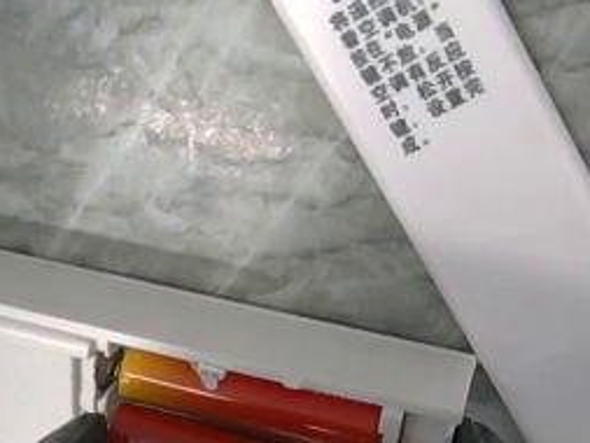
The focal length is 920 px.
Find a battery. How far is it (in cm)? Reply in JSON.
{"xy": [343, 425], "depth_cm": 13.9}
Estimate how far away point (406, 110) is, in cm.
13.6
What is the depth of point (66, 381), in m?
0.152
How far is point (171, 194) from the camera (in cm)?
15.7
